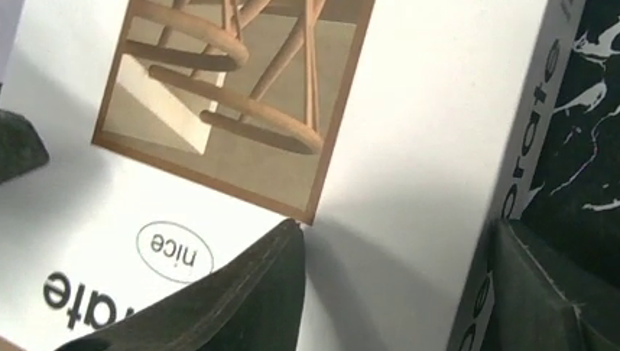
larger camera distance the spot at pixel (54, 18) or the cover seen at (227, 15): spot at pixel (54, 18)
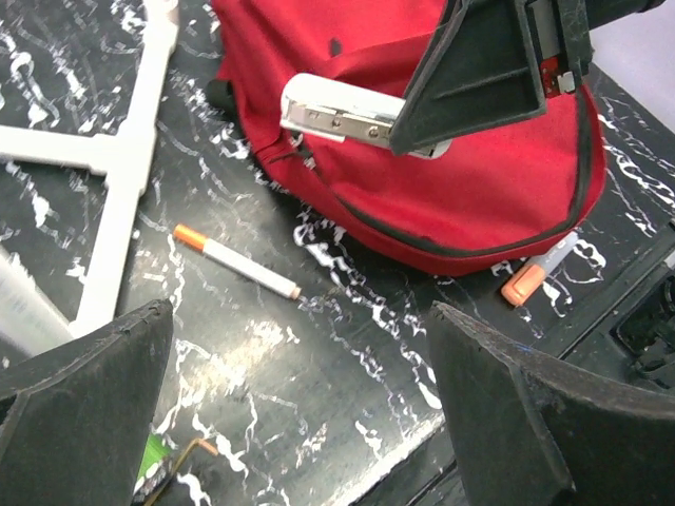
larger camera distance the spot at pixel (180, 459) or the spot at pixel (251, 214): spot at pixel (251, 214)
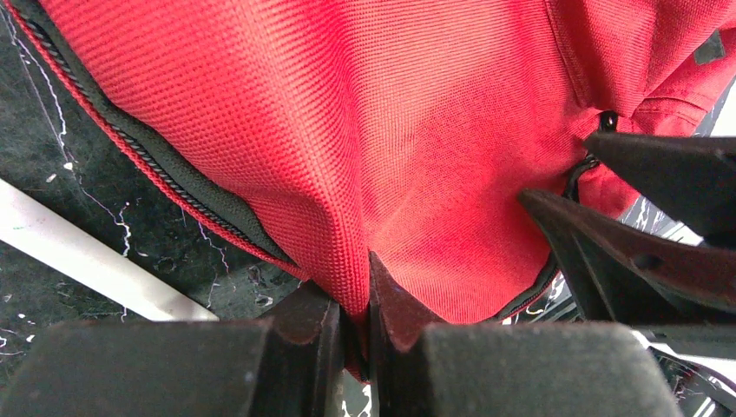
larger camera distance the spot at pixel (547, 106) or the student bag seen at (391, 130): spot at pixel (547, 106)
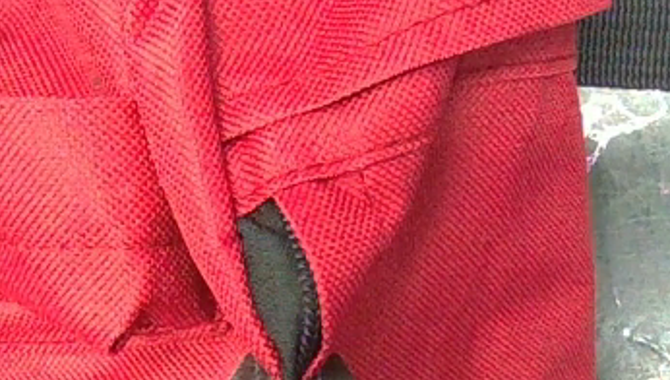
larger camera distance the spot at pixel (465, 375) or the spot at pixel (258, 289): spot at pixel (465, 375)
